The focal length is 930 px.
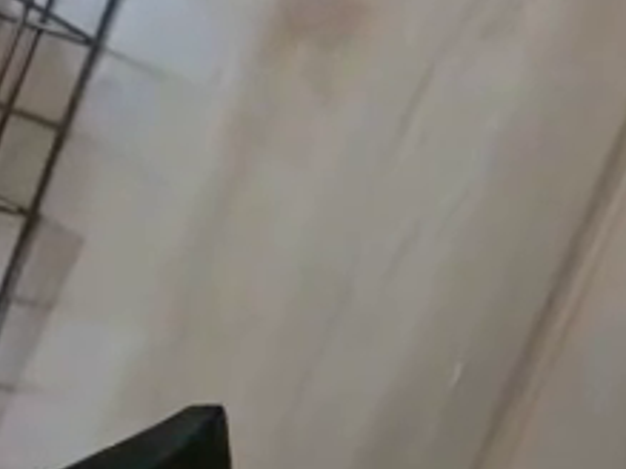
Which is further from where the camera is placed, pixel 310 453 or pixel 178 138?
pixel 178 138

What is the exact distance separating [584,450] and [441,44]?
0.115 m

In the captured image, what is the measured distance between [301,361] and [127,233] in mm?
71

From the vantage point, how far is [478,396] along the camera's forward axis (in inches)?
9.21

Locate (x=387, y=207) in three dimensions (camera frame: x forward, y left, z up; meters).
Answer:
(0.254, -0.021, 0.007)

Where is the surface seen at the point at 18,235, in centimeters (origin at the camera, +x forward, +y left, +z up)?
(31.1, 9.0, -0.1)

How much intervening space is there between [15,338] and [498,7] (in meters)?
0.178

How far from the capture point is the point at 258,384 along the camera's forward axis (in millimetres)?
264

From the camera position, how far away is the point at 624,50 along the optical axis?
230mm

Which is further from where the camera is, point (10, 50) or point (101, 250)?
point (10, 50)

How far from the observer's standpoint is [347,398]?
0.824 feet

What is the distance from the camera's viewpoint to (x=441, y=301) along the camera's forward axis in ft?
0.796

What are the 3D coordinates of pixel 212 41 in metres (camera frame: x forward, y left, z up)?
(0.290, 0.028, 0.057)

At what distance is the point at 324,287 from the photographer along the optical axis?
260 millimetres

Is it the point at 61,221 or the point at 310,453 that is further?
the point at 61,221

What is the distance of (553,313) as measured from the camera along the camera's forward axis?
0.228 metres

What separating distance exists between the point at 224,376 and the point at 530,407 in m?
0.090

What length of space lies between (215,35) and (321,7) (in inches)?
1.38

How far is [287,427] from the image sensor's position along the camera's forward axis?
0.847 ft

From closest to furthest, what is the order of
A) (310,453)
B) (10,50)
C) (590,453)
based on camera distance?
(590,453)
(310,453)
(10,50)

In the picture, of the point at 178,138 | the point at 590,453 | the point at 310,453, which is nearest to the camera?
the point at 590,453

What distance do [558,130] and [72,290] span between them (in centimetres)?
15.6

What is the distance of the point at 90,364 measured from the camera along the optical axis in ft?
0.958
